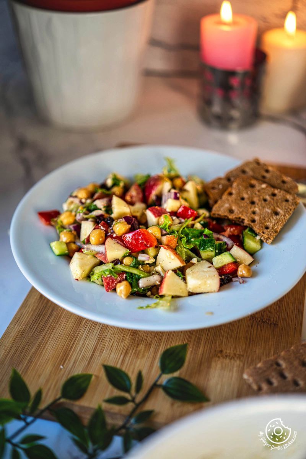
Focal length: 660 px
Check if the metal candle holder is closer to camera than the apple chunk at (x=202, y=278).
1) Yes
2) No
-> 2
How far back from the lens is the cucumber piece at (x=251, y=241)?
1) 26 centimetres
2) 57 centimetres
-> 2
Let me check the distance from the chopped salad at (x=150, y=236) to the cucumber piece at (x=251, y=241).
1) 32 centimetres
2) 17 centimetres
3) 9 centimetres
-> 3
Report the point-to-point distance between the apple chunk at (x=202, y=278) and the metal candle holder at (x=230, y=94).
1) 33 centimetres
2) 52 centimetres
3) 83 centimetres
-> 1
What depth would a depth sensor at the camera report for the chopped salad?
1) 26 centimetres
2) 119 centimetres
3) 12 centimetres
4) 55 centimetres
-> 4
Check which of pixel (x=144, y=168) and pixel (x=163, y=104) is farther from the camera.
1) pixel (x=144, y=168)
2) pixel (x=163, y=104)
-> 2
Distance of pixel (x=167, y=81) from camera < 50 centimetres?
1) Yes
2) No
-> 2
